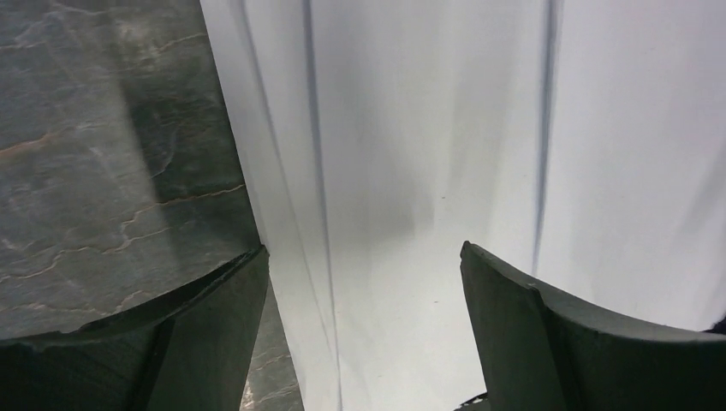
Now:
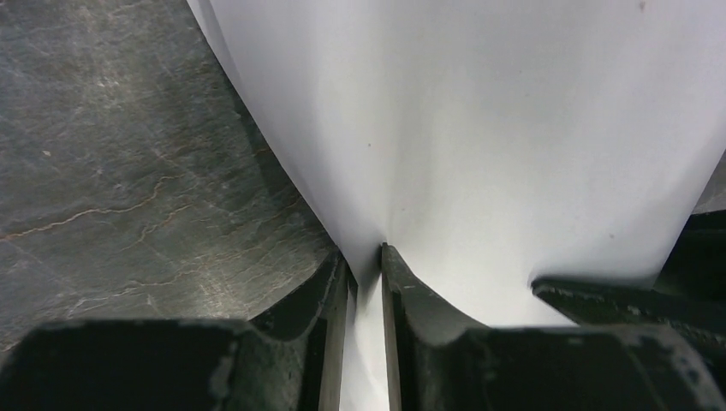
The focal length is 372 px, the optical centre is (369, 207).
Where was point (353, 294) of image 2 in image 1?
moved
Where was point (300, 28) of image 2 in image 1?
[433, 54]
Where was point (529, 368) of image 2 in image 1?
on the gripper
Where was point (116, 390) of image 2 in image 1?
on the gripper
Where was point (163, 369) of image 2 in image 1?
on the gripper
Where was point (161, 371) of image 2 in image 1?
on the gripper
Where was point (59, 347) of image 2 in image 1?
on the gripper
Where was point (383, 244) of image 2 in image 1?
moved
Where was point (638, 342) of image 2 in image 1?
on the gripper
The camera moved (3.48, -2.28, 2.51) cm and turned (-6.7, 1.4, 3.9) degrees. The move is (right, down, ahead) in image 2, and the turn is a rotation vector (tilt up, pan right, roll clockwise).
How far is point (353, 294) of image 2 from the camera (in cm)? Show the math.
In image 1: it moved, so can't triangulate
Depth by eye: about 16.0 cm
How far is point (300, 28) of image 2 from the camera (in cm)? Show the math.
In image 1: (433, 54)
Lens distortion: small
Without the rotation = (433, 54) rotated by (6.7, -1.4, -3.9) degrees = (414, -3)
Disparity in x = 414 - 300 = 114 px
Pixels from centre = 414 - 369 = 45 px
Depth = (focal length * move right - pixels from centre * move ahead) / disparity = (372 * 3.48 - 45 * 2.51) / 114 = (1294.56 - 112.95) / 114 = 1181.61 / 114 = 10.4 cm
